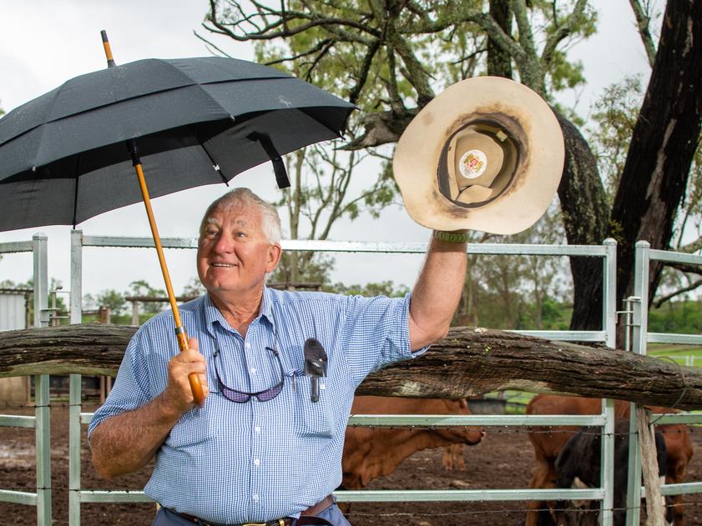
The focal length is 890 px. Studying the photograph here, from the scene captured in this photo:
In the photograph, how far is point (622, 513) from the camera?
6581 mm

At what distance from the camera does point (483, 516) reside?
8.01 metres

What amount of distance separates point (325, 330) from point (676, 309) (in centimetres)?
6757

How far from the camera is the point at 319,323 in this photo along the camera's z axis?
9.21ft

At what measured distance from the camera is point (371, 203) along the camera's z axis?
3067cm

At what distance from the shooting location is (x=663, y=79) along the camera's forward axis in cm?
826

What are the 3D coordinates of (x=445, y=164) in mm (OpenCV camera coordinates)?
(262, -274, 2498)

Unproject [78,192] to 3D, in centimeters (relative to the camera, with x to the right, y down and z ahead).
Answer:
(-102, -26, 330)

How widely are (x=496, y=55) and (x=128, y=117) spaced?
9533 mm

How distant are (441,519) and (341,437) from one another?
5.26m

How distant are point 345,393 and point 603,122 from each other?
14541 millimetres

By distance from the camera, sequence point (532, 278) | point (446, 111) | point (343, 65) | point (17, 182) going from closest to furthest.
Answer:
point (446, 111), point (17, 182), point (343, 65), point (532, 278)

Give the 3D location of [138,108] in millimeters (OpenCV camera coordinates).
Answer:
(-601, -438, 2514)

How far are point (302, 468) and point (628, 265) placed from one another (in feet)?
21.4

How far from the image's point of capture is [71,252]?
4.35 metres

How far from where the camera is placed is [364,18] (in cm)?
1302

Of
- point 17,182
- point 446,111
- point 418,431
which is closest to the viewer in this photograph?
point 446,111

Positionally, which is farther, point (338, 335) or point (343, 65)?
point (343, 65)

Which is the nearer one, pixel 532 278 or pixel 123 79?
pixel 123 79

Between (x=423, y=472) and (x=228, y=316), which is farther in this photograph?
(x=423, y=472)

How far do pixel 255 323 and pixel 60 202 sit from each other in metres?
1.01

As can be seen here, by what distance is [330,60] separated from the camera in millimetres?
18260

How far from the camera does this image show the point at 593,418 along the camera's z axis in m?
4.81
